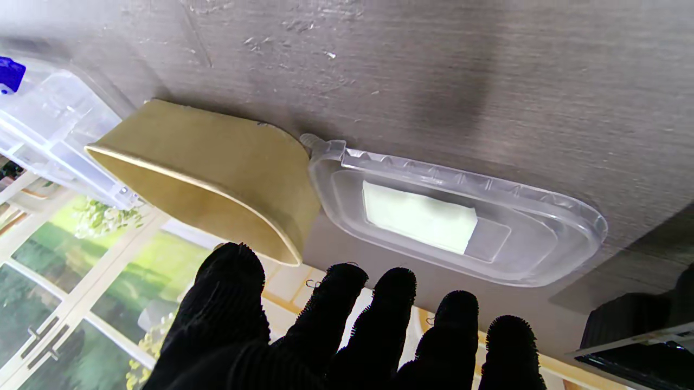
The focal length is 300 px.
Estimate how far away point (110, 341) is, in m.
0.440
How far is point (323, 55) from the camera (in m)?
0.126
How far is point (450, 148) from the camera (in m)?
0.140
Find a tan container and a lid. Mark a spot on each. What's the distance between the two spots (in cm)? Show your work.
Tan container: at (210, 166), depth ≈ 17.0 cm
Lid: at (540, 231), depth ≈ 15.8 cm
Gap across the image ≈ 18.6 cm
Depth gap = 17.0 - 15.8 = 1.2 cm
Straight-line distance = √(gap across the image² + depth gap²) = √(18.6² + 1.2²) = 18.6 cm
